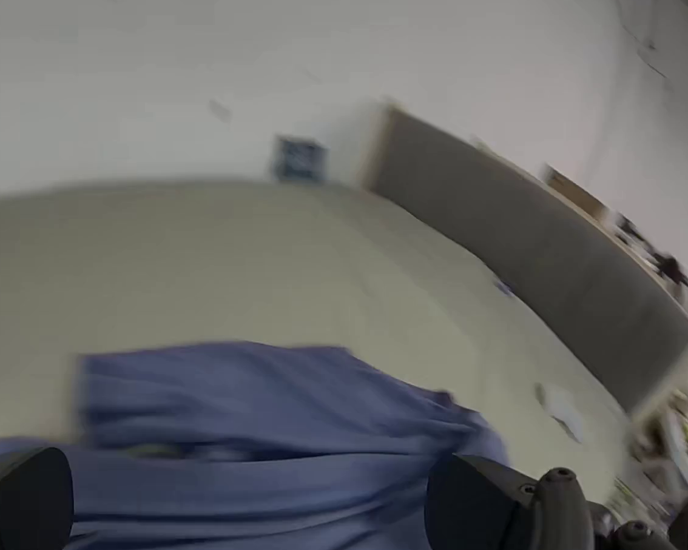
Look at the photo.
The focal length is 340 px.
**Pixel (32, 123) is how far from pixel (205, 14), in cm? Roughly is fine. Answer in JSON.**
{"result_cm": 49}

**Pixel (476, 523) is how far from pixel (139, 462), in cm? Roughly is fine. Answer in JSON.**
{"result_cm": 32}

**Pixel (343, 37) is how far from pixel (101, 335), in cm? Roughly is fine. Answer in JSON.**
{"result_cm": 104}

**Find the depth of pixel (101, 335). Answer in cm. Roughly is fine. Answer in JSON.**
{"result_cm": 36}

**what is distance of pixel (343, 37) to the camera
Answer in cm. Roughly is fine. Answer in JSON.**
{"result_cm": 91}

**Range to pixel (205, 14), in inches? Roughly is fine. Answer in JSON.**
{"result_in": 25}

